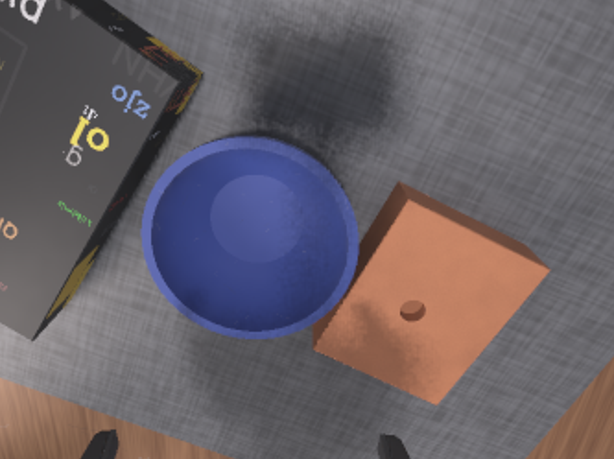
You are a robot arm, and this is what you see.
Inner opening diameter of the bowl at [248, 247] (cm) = 9
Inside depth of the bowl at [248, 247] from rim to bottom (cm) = 4
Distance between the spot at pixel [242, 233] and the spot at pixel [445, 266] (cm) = 10
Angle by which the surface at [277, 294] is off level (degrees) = 54
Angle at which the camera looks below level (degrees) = 69
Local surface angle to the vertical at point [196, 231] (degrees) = 47
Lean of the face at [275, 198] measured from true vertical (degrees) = 90
